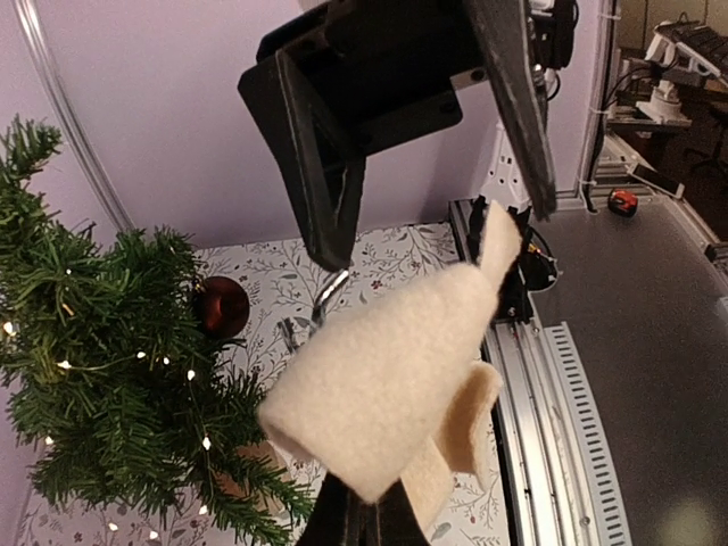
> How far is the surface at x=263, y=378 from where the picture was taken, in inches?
20.9
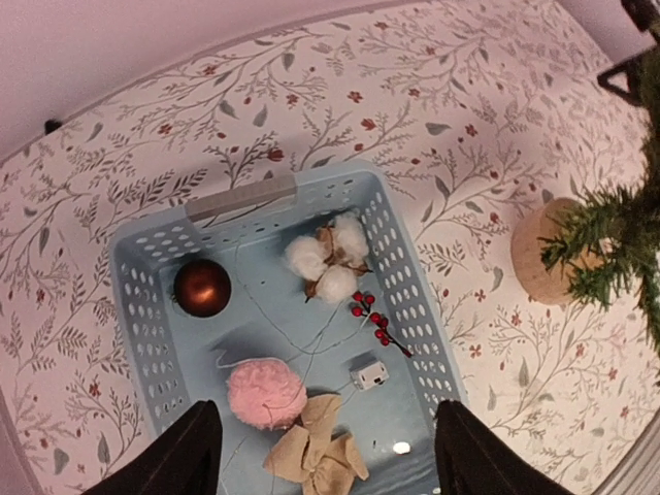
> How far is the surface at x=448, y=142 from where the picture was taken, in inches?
14.5
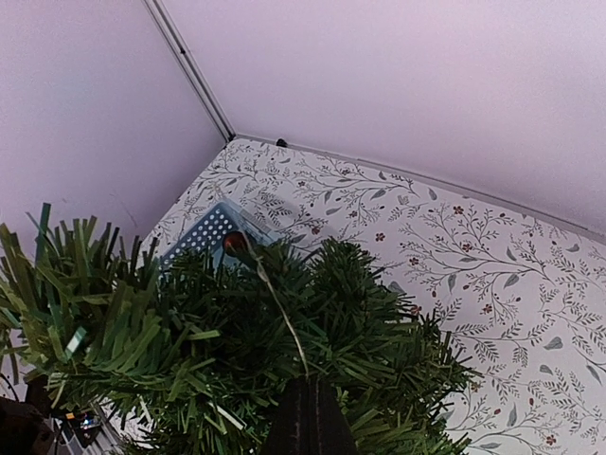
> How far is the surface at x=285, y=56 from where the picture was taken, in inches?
21.7
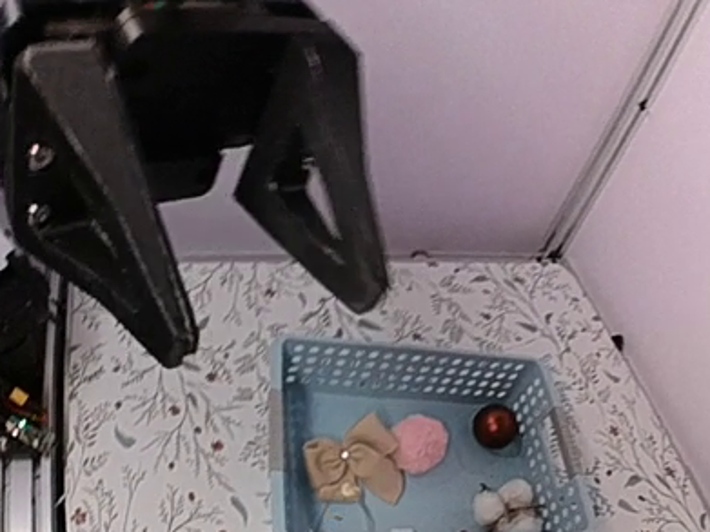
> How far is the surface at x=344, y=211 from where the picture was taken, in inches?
6.6
